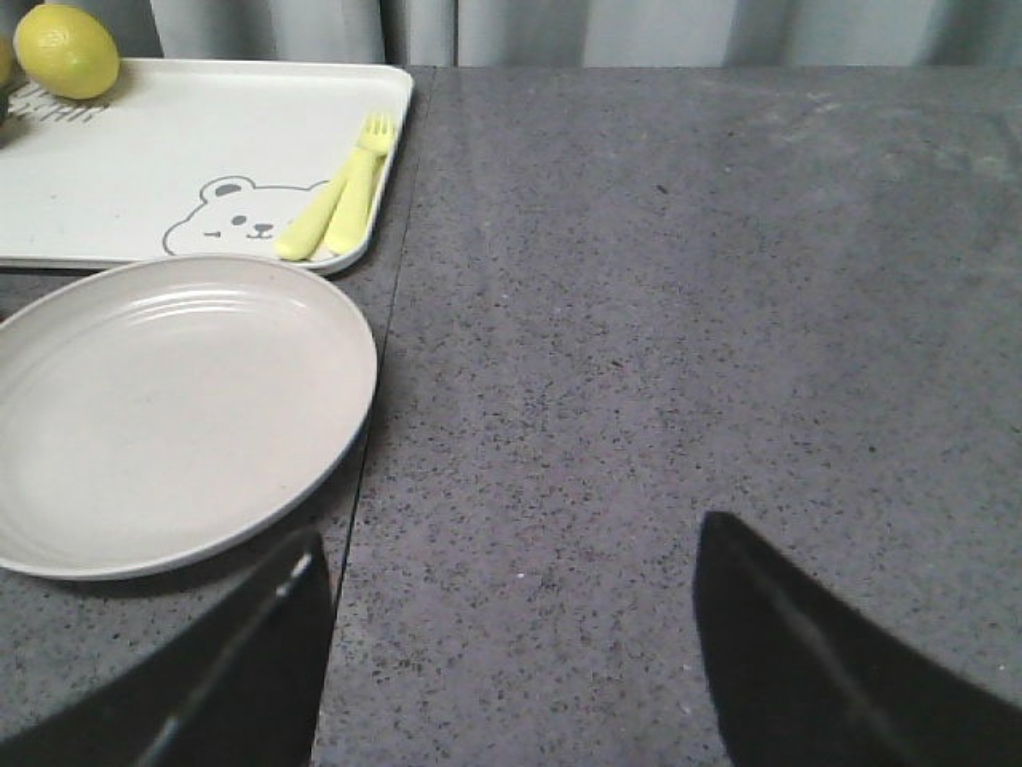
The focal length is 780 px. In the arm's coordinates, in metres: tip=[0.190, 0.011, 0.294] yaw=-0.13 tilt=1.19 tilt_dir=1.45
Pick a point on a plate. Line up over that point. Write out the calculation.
Plate: at (182, 395)
Going straight down, the gripper lands: below the picture
Error right in the picture ~ -0.171 m
Error up in the picture ~ 0.215 m
Picture right, in the arm's axes = (cos(yaw), sin(yaw)) = (cos(-0.13), sin(-0.13)) = (0.992, -0.130)
Picture up, in the arm's axes = (-sin(yaw), cos(yaw)) = (0.130, 0.992)
Move = error right * picture right + error up * picture up = -0.171 * (0.992, -0.130) + 0.215 * (0.130, 0.992) = (-0.142, 0.236) m
Target = tip + move = (0.190, 0.011) + (-0.142, 0.236) = (0.048, 0.247) m
Length of the move = sqrt((-0.142)**2 + 0.236**2) = 0.275 m
Already lined up (within 0.02 m)? 0.275 >= 0.02, so no
